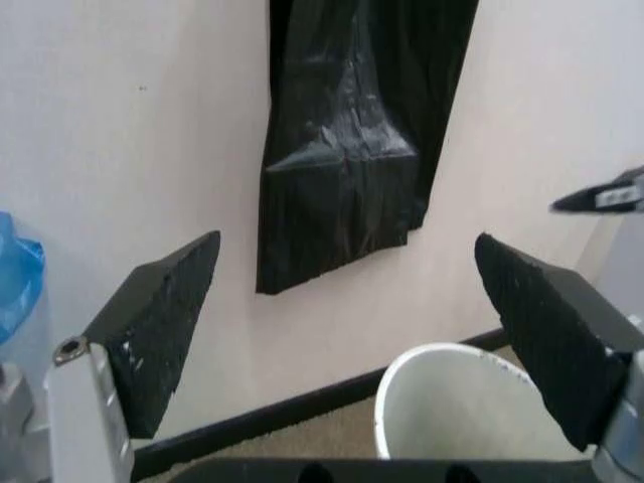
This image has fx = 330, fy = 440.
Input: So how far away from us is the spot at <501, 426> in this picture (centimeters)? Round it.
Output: 47 cm.
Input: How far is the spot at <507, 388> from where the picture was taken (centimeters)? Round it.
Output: 46 cm.
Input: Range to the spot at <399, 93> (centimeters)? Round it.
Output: 49 cm.
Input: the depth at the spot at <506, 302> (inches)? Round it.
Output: 4 in.
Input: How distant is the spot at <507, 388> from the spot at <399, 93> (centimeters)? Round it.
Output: 36 cm.
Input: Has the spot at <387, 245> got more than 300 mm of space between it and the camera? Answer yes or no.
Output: Yes.
